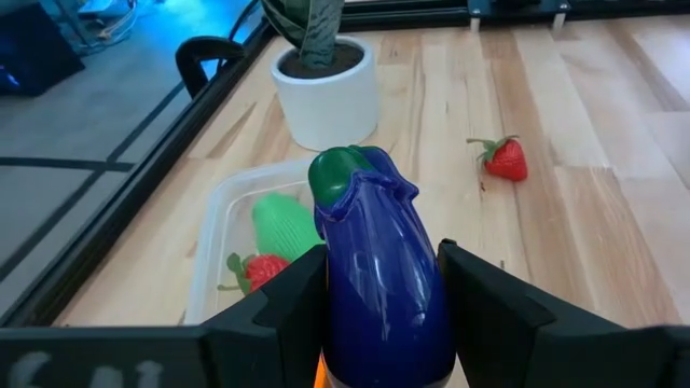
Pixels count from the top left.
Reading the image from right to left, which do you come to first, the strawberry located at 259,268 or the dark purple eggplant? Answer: the dark purple eggplant
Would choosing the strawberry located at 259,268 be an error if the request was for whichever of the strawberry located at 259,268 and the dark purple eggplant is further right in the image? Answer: yes
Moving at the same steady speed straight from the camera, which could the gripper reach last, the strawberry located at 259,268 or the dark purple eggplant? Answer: the strawberry
